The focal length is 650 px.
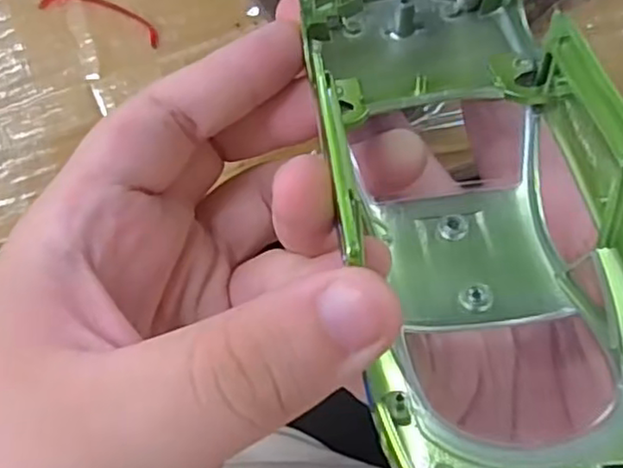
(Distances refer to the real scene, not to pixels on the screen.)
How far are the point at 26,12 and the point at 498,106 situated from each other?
0.545 feet

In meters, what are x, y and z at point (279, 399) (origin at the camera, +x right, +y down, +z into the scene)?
(-0.006, 0.025, 0.103)

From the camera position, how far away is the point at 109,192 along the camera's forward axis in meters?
0.136

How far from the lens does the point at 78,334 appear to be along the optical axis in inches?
4.86

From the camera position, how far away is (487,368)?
16.9 cm

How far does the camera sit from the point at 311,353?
10.5cm

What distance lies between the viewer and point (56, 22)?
8.66 inches

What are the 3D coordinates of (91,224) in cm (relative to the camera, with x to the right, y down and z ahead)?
(-4.7, -0.2, 13.2)

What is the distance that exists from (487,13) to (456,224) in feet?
0.187

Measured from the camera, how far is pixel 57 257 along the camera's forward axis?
12.8 cm

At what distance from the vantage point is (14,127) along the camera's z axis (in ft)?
0.709

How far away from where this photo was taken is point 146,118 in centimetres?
14.5

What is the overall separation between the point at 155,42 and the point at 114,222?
111 mm

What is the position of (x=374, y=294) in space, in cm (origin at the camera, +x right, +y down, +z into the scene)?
(0.9, 0.9, 10.6)

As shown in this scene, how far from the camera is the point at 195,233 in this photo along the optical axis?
0.160 meters
